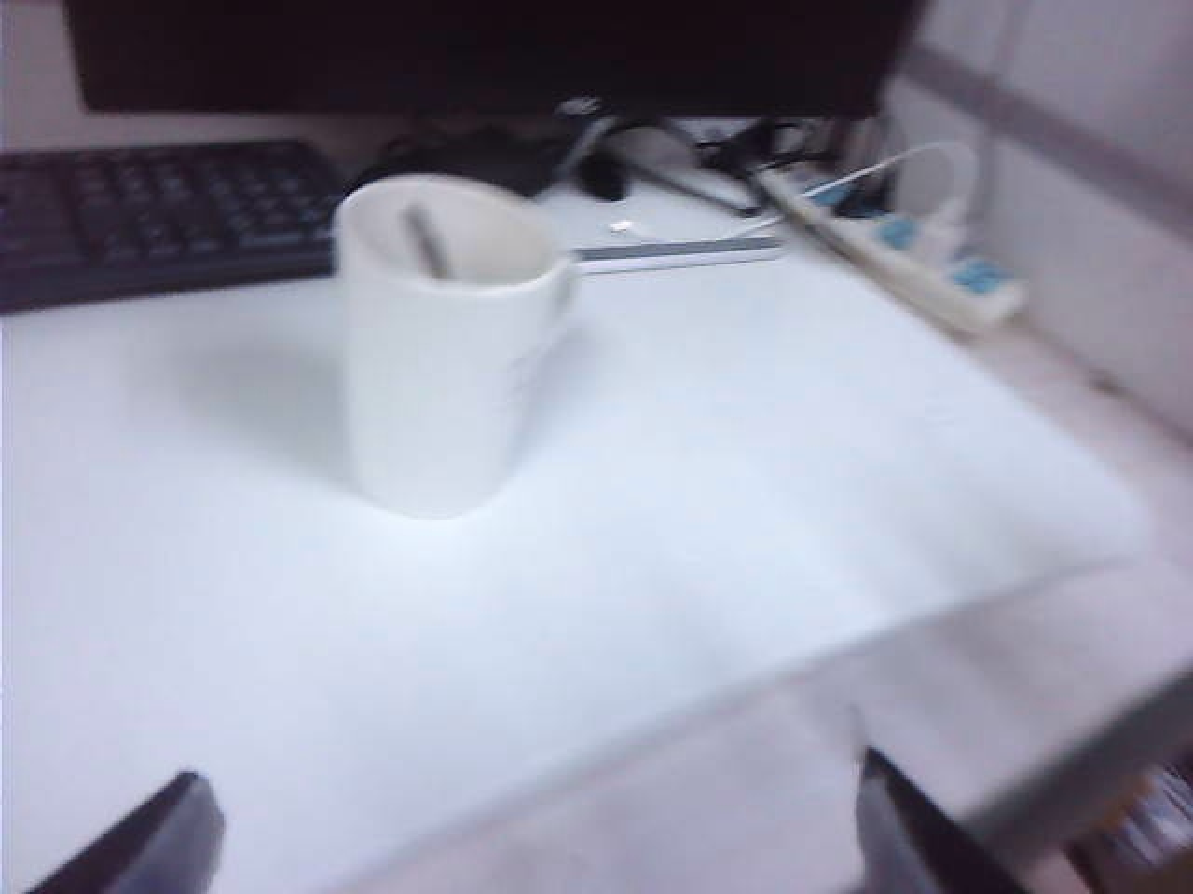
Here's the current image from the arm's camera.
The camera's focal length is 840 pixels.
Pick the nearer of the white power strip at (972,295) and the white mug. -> white mug
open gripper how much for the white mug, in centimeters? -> 7.6
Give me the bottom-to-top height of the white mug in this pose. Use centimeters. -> 12.0
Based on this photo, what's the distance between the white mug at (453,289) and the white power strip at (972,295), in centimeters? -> 58.2
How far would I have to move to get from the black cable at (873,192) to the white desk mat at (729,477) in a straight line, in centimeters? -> 47.1
